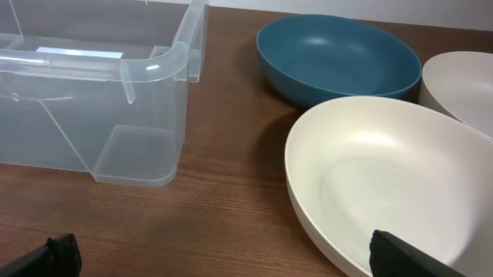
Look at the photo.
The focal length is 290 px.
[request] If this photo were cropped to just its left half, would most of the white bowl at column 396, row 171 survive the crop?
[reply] No.
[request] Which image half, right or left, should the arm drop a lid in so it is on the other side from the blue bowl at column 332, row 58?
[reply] Left.
